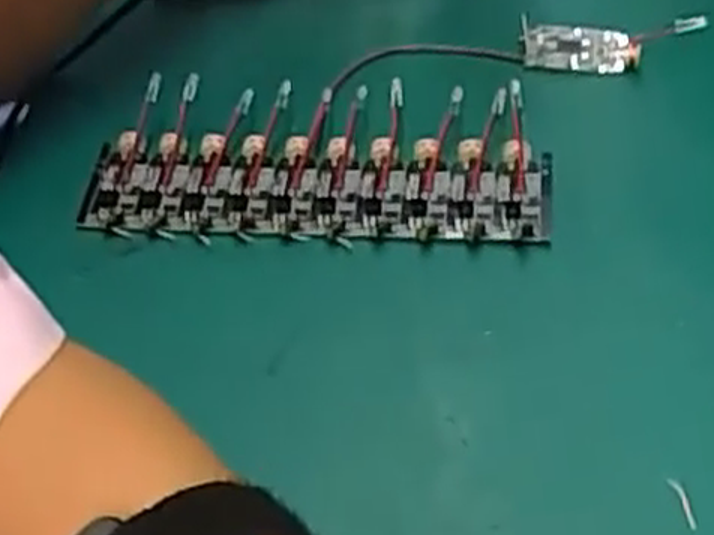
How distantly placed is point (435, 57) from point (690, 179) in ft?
0.398

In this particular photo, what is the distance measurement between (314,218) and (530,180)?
75 millimetres

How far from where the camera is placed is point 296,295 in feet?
1.229

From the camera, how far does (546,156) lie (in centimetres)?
40.4

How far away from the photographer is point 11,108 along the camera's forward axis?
22.09 inches

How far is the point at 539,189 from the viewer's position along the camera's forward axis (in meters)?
0.396

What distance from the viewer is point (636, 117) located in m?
0.428

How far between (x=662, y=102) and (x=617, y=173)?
4.8 centimetres

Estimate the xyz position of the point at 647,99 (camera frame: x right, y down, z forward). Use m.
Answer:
(0.109, -0.063, 0.436)

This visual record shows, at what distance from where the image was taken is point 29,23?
0.519 metres

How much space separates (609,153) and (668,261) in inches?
2.38

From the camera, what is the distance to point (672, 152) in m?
0.406

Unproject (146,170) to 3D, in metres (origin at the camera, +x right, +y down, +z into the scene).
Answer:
(-0.076, -0.035, 0.414)

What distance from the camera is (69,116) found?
21.69 inches

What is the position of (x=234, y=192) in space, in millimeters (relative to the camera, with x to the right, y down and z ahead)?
(-44, -27, 409)

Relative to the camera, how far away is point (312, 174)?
1.337 feet
